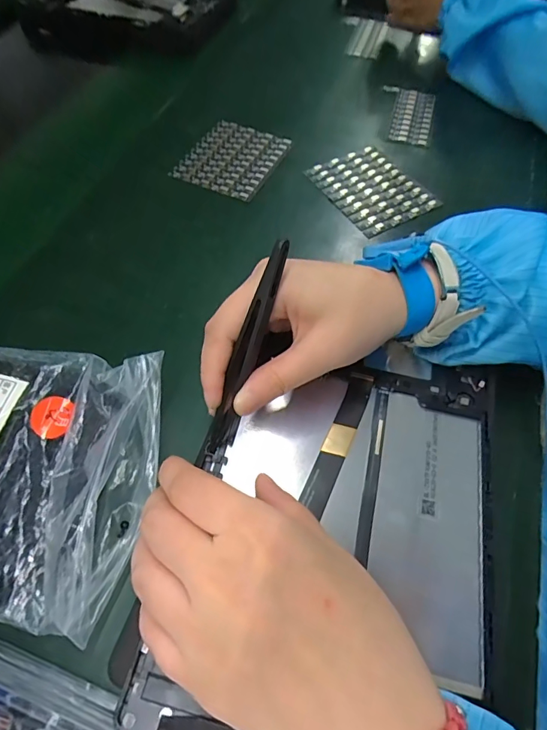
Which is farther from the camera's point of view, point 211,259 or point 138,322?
point 211,259

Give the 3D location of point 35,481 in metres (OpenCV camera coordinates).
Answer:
(-0.128, 0.062, 0.230)

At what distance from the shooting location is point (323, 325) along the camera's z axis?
20.4 centimetres

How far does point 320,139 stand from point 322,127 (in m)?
0.025

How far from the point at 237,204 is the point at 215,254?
0.060 meters

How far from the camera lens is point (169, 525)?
169 millimetres

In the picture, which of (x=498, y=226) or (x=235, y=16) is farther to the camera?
(x=235, y=16)

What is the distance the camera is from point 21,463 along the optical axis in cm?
23.3

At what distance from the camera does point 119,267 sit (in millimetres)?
328

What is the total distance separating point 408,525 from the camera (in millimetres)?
213

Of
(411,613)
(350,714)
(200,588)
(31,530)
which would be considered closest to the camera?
(350,714)

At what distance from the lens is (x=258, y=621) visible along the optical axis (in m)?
0.143

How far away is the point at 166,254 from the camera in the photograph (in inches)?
13.19

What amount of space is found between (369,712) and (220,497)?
83 mm

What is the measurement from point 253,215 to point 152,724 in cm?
32.9

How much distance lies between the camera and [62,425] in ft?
0.813

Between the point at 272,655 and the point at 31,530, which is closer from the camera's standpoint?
the point at 272,655

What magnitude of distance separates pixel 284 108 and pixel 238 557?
1.387ft

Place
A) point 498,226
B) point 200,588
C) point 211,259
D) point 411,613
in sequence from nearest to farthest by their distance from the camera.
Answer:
point 200,588
point 411,613
point 498,226
point 211,259

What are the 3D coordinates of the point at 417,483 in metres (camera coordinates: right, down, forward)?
(0.075, 0.062, 0.225)

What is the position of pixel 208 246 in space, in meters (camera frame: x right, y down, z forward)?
(-0.052, -0.095, 0.343)

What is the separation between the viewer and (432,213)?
0.371 metres

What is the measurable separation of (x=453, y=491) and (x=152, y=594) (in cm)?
15.2
